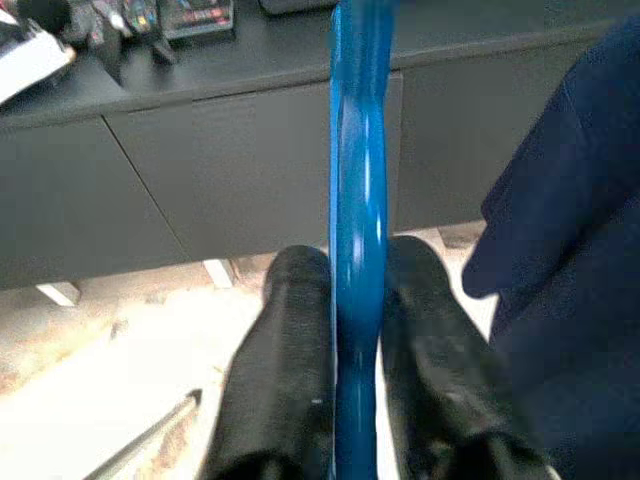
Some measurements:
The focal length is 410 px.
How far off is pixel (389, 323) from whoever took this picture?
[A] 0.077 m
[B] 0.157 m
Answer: A
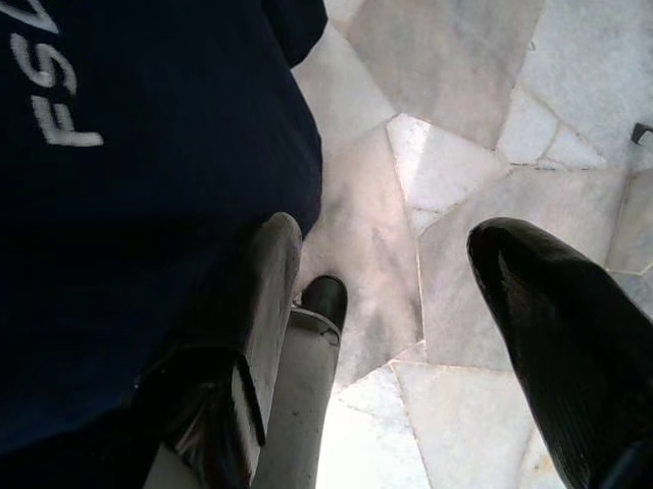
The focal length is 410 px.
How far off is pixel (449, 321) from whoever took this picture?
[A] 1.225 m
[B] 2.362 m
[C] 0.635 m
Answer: C
